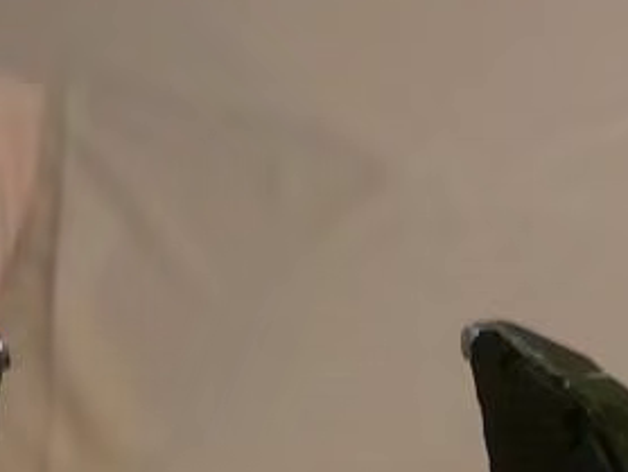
How far from the camera would you say pixel (3,258) is? In centimeters, please. Roughly is fine. Spell it out.

Fifty-six centimetres.

Which one is closer up, pixel (14,260) or pixel (525,91)?

Pixel (14,260).

What's the distance to pixel (498,360) from the camera position? In centimeters, please. Roughly is fine. Spell it out.

Eleven centimetres.

